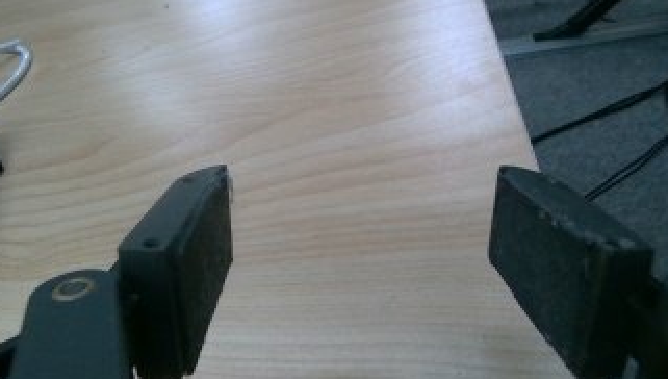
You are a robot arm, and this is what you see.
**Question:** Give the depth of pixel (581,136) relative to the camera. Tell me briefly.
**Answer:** The depth of pixel (581,136) is 39.2 inches.

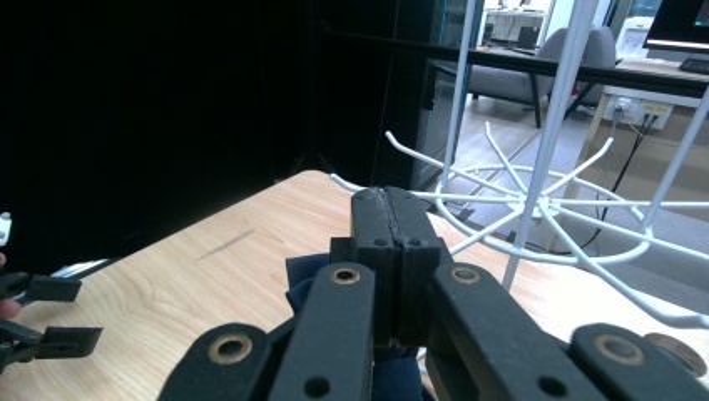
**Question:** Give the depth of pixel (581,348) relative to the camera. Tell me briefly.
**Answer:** The depth of pixel (581,348) is 2.2 inches.

